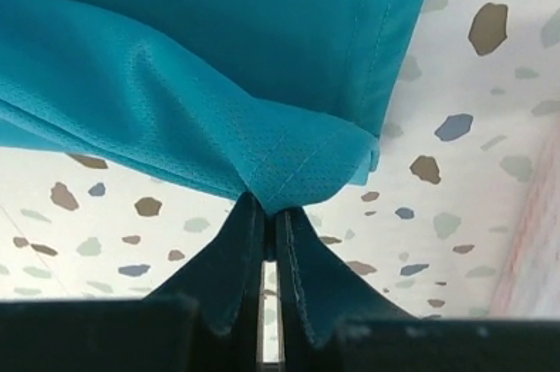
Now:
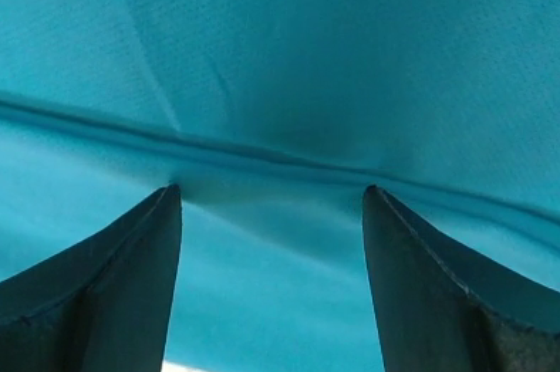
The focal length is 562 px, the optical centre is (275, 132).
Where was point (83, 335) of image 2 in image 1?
on the gripper
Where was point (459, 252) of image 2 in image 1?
on the gripper
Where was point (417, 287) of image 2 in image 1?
on the gripper
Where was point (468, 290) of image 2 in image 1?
on the gripper
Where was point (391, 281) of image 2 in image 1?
on the gripper
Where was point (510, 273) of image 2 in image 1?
on the gripper
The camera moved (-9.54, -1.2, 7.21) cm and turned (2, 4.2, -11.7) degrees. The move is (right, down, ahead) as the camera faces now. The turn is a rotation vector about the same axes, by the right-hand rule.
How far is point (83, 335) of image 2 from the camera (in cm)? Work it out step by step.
In image 1: it moves with the camera, so can't triangulate
Estimated depth ≈ 7.4 cm
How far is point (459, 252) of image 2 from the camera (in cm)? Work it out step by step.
In image 1: it moves with the camera, so can't triangulate
Estimated depth ≈ 9.8 cm
